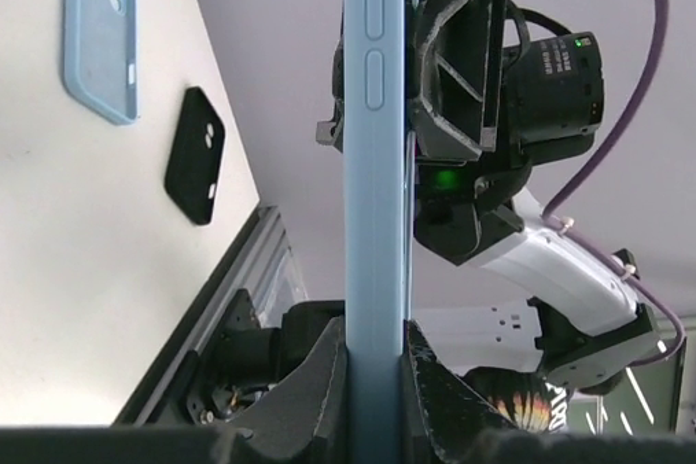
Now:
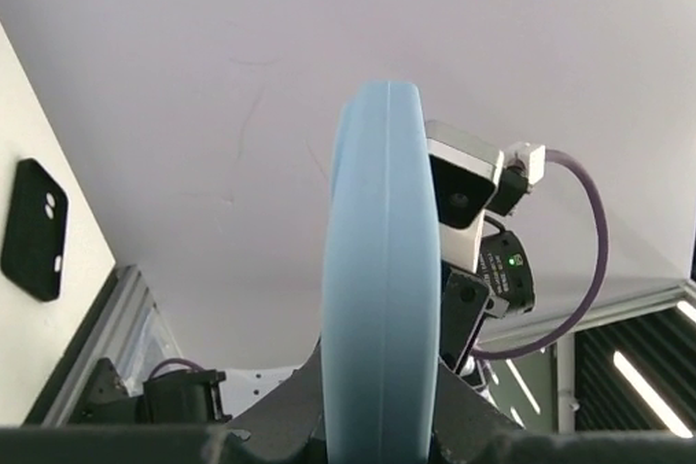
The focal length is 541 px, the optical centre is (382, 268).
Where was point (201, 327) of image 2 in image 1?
[330, 275]
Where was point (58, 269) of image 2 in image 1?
[211, 196]
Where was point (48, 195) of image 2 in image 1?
[209, 125]
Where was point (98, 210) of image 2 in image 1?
[248, 147]
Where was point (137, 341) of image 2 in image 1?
[272, 278]
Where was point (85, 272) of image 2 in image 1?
[233, 204]
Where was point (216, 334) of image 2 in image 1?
[344, 284]
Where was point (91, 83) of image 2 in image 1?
[256, 18]
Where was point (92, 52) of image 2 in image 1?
out of view
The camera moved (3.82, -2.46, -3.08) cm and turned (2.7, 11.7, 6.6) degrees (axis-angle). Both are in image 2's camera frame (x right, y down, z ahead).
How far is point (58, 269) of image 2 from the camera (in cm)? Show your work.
Match in image 1: (211, 196)
Lens distortion: small
Without the rotation = (211, 196) rotated by (-2.7, -11.7, -6.6) degrees = (74, 245)
Shift in y = 245 - 269 = -24 px
Pixels from centre = 245 - 268 = -23 px
Depth = (focal length · move down - pixels from centre · move ahead) / shift = (541 · (-2.46) - (-23) · (-3.08)) / (-24) = (-1330.86 - 70.84) / (-24) = -1401.7 / (-24) = 58.4 cm
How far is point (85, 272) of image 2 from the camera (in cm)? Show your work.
Match in image 1: (233, 204)
Lens distortion: small
Without the rotation = (233, 204) rotated by (-2.7, -11.7, -6.6) degrees = (101, 251)
Shift in y = 251 - 272 = -21 px
Pixels from centre = 251 - 268 = -17 px
Depth = (focal length · move down - pixels from centre · move ahead) / shift = (541 · (-2.46) - (-17) · (-3.08)) / (-21) = (-1330.86 - 52.36) / (-21) = -1383.22 / (-21) = 65.9 cm
